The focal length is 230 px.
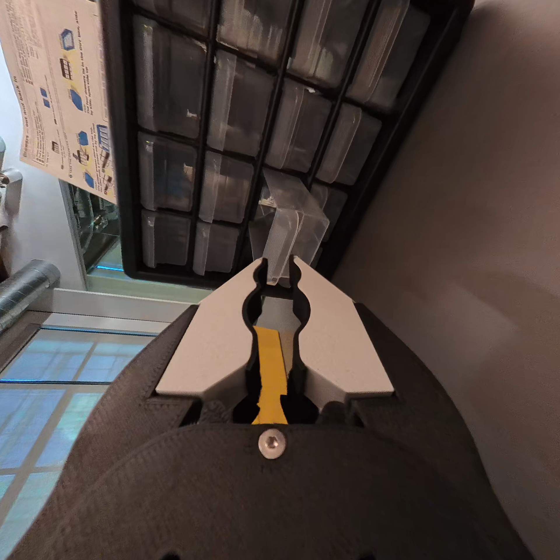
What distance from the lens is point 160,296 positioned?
3457mm

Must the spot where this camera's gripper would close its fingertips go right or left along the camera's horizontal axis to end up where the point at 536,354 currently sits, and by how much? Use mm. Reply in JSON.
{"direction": "right", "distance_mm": 109}

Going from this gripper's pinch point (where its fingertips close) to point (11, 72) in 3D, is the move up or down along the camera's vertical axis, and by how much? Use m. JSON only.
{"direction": "up", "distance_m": 0.356}

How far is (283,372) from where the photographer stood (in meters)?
0.36

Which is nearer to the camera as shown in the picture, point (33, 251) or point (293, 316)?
point (293, 316)

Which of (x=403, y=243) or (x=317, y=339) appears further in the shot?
(x=403, y=243)

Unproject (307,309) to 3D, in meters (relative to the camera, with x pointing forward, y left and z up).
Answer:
(0.094, -0.011, -0.012)

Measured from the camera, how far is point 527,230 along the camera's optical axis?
0.355 feet

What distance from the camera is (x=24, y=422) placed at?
2.22 metres

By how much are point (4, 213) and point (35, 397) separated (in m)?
1.92

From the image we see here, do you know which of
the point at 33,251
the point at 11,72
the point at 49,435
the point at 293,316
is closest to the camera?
the point at 293,316

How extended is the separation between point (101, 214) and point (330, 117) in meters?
4.84

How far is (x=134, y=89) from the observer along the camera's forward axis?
0.15 metres

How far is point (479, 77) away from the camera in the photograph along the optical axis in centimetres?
14.1

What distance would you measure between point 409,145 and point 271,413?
32.5cm

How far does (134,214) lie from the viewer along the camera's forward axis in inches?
7.75

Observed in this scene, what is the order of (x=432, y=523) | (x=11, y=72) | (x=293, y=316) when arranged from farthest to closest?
(x=11, y=72) > (x=293, y=316) > (x=432, y=523)

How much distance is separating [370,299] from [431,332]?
62mm

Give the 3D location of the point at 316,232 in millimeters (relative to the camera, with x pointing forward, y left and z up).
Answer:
(154, -24, 31)

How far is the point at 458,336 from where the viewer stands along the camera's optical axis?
0.13 metres

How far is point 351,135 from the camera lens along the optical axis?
0.18 meters

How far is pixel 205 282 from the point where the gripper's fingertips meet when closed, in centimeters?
12.3

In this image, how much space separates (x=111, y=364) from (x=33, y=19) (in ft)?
10.95

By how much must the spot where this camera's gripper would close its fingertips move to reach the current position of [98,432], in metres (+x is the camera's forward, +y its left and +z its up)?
(-0.097, 0.043, -0.051)

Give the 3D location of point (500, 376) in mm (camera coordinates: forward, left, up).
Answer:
(109, -103, -45)

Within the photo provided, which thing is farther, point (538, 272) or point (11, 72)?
point (11, 72)

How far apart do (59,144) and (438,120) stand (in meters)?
0.63
